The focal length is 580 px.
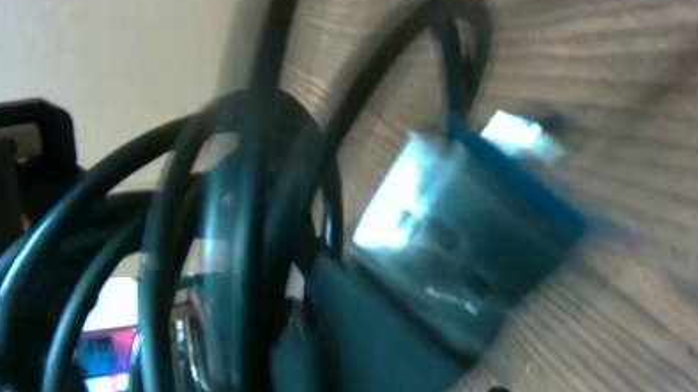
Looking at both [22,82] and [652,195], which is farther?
[22,82]

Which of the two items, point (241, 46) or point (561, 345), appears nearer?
point (561, 345)

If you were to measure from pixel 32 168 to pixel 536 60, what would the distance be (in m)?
0.168

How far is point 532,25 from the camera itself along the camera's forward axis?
199mm

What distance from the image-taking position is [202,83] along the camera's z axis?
2.646 feet

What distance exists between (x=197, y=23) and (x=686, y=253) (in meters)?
0.755

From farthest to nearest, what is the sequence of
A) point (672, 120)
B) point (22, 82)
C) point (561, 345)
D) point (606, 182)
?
point (22, 82) > point (561, 345) > point (606, 182) > point (672, 120)

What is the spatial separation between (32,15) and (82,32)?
0.197 feet

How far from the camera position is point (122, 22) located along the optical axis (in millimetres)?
765

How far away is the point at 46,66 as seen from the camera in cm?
74.5

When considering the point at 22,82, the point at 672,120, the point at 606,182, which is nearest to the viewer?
the point at 672,120

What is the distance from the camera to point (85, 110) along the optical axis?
767 mm

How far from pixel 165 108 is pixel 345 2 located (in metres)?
0.488

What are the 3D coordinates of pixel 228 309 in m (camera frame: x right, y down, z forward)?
(-0.016, 0.016, 0.078)

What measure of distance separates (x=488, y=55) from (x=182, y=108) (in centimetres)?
65.0

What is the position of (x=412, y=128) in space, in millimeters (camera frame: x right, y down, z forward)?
(32, -34, 292)

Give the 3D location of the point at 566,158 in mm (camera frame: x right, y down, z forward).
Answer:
(71, -12, 186)

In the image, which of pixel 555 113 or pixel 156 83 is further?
pixel 156 83

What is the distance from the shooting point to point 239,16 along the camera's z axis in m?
0.792

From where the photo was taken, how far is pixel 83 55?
0.757m

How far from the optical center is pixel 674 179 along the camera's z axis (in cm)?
14.7

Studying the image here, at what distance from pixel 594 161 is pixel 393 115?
152 millimetres

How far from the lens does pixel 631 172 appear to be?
0.160m
